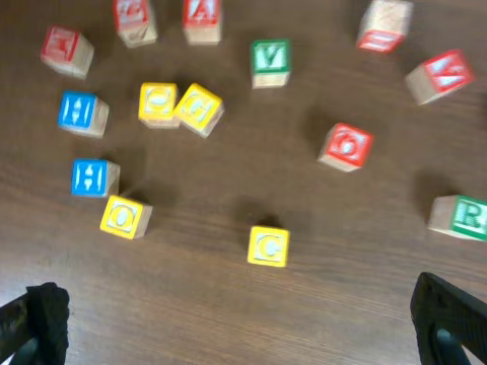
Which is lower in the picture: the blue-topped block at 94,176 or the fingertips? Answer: the fingertips
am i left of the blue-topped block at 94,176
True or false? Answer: false
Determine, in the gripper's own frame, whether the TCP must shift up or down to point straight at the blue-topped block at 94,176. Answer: down
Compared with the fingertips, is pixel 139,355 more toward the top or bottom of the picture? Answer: bottom
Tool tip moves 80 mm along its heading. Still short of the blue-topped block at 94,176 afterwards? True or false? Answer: true
